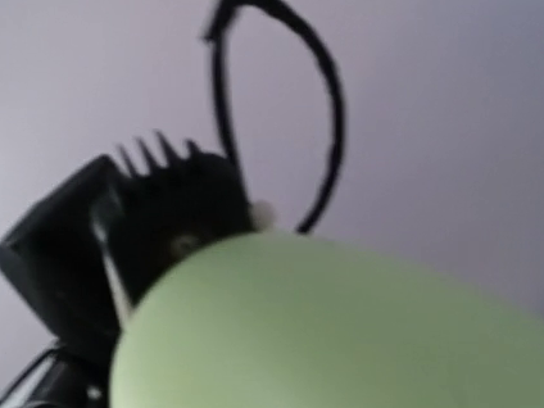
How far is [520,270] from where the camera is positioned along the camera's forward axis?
2.215 ft

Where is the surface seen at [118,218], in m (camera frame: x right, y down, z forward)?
(-0.035, 0.003, 0.145)

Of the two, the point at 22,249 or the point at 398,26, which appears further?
the point at 398,26

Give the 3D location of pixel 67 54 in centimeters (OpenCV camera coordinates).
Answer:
(-20.5, -15.1, 63.0)

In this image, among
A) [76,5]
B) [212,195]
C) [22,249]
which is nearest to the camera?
[212,195]

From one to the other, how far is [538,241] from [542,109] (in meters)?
0.14

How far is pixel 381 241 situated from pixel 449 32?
221mm

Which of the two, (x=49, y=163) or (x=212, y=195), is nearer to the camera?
(x=212, y=195)

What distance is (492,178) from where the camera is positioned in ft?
2.16

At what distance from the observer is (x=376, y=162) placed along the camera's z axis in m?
0.65

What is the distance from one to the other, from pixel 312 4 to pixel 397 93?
0.395 ft

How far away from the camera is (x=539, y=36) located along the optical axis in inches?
24.93

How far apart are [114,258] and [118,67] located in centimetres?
51.9

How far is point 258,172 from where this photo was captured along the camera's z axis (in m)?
0.65

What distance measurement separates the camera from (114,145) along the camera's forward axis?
647mm

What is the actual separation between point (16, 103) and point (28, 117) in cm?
2.0

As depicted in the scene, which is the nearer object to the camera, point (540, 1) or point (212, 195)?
point (212, 195)

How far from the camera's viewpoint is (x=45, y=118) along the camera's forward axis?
641 mm

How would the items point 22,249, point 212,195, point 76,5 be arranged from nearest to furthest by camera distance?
point 212,195
point 22,249
point 76,5

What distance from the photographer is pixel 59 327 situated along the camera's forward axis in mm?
270

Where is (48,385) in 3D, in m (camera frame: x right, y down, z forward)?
(-0.105, 0.086, 0.292)

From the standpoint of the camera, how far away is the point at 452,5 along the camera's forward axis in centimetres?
62.6

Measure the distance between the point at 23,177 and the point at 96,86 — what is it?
0.12m
